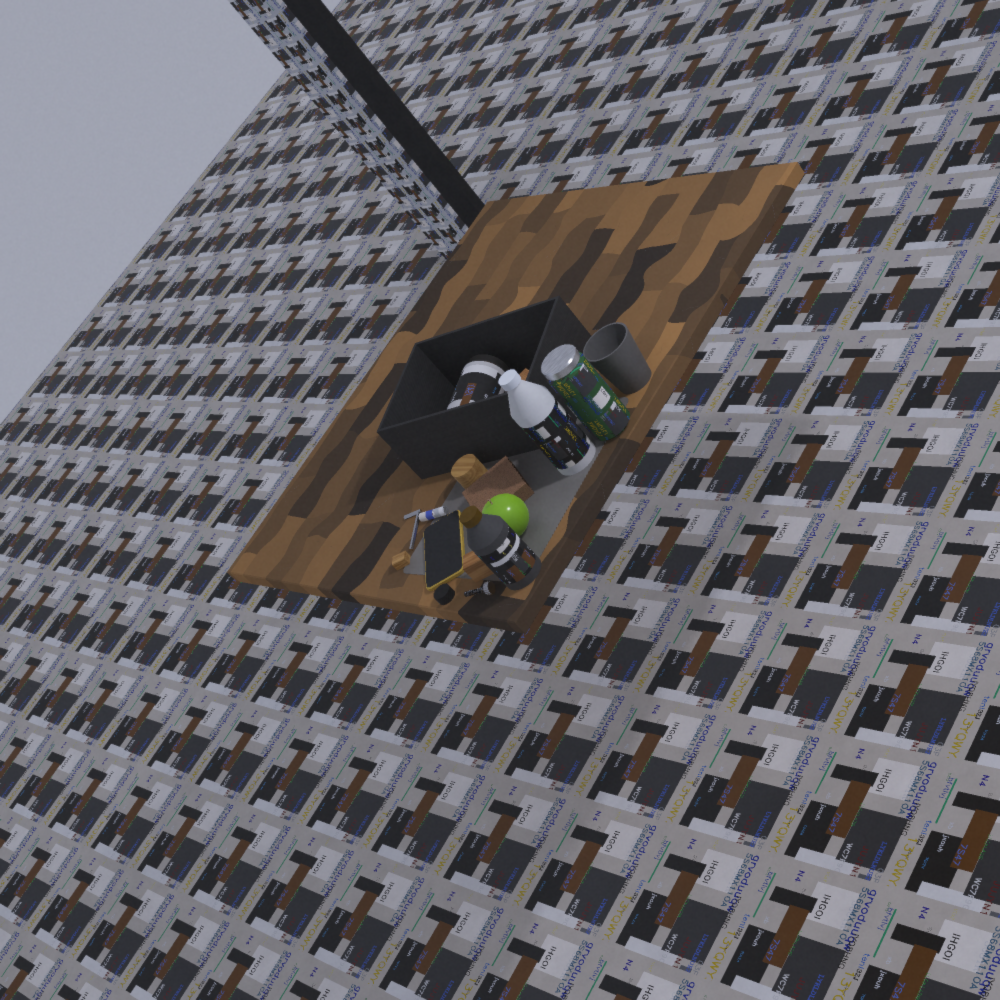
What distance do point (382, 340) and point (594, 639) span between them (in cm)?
181.9

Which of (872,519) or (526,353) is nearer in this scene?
(526,353)

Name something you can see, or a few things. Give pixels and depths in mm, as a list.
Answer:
- bottle (547, 424): 2294 mm
- phone (443, 550): 2413 mm

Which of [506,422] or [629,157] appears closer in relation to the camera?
[506,422]

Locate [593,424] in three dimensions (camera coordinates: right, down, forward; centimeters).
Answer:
(13.6, -11.0, 233.0)

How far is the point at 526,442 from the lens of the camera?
96.35 inches

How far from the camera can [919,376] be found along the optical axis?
11.170 feet

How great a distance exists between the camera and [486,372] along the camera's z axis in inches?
100.40

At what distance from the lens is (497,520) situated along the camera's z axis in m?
2.21

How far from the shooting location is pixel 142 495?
5.32 meters

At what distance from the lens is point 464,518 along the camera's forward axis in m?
2.20

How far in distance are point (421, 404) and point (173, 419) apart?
10.220 ft

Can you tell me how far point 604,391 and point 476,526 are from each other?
29.1cm

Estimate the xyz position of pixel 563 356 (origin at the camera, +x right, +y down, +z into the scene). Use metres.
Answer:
(0.091, -0.205, 2.285)

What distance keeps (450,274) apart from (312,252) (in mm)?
2880

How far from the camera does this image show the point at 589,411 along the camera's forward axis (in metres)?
2.31

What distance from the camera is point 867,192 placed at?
395.9 centimetres

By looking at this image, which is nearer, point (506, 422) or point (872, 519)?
point (506, 422)
